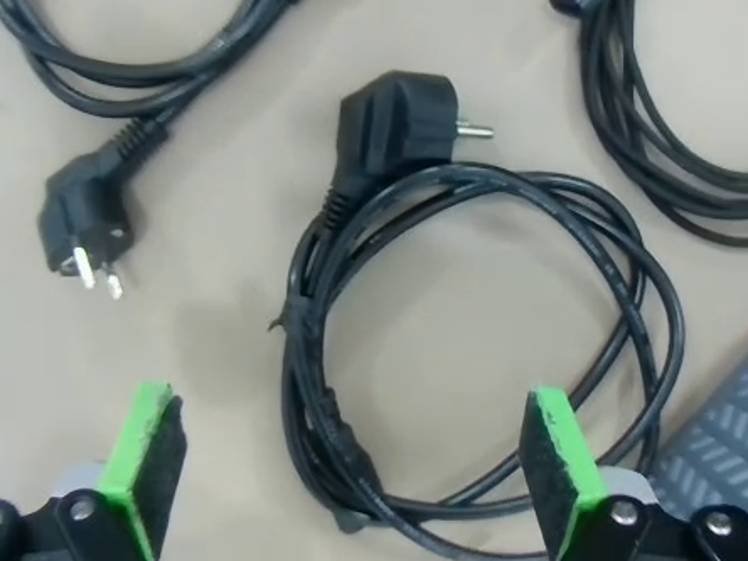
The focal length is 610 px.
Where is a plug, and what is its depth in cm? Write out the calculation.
Pixel: (401, 123)
Opposite edges: (357, 89), (407, 173)
Apparent size = √((407 − 357)² + (173 − 89)²) = 98 px
True size ≈ 3.4 cm
Distance = focal length × true size / apparent size = 610 × 3.4 / 98 = 21.2 cm
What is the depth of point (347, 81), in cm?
23.2
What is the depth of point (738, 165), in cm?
25.4
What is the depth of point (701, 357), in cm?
25.6
